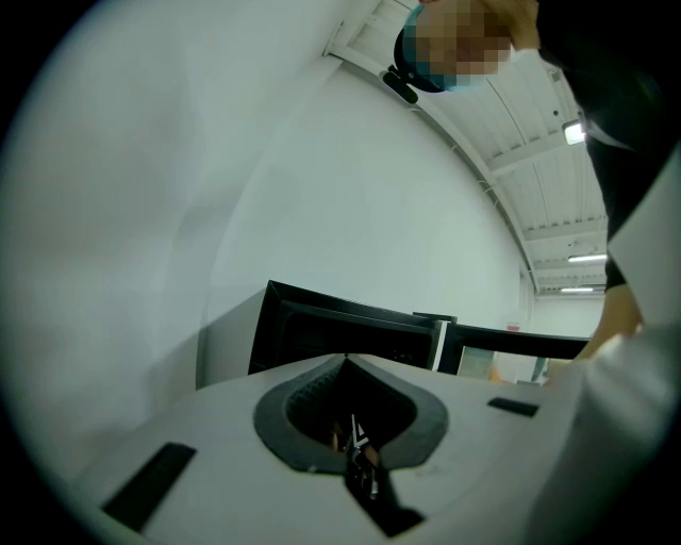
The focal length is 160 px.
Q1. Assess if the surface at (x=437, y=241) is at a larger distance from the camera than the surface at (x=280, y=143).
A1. yes

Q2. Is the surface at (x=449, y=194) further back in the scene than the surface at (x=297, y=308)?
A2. yes

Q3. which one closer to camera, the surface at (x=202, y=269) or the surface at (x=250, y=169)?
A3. the surface at (x=202, y=269)

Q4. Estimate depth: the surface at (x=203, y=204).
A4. 399 millimeters

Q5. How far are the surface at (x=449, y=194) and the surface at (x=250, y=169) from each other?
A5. 1378 millimeters

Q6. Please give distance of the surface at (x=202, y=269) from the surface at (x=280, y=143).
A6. 564 millimeters

